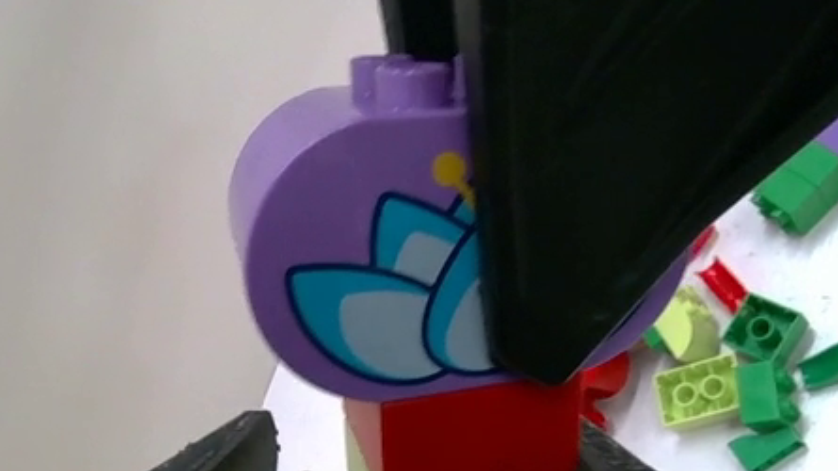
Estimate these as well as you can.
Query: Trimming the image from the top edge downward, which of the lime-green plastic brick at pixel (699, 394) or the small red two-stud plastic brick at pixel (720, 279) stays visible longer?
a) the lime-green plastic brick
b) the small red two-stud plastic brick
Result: a
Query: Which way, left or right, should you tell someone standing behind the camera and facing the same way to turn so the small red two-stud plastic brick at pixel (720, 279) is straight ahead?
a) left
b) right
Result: b
